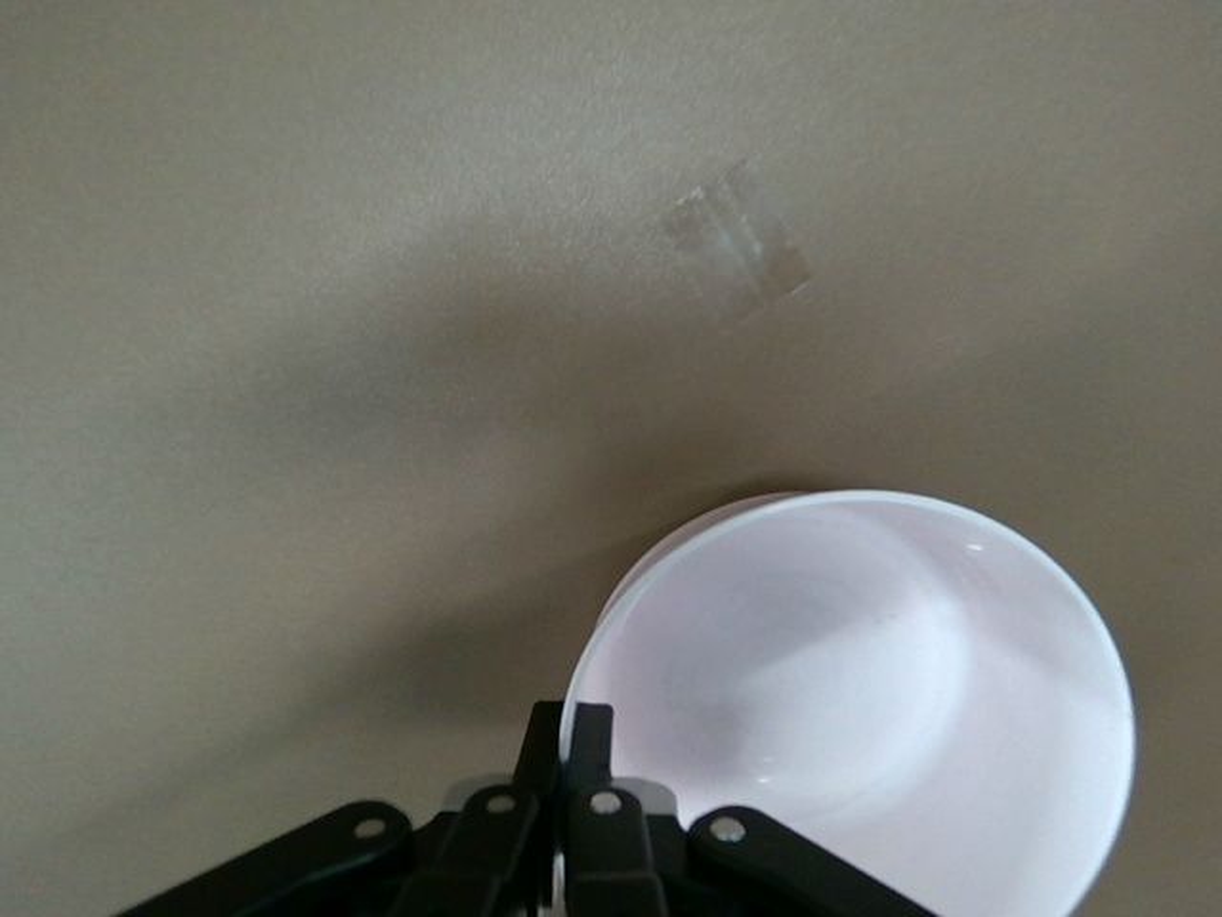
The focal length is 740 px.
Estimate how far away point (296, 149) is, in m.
0.144
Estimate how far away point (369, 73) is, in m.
0.141
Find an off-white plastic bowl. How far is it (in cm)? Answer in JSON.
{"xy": [867, 667], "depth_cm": 18.7}
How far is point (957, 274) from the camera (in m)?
0.157
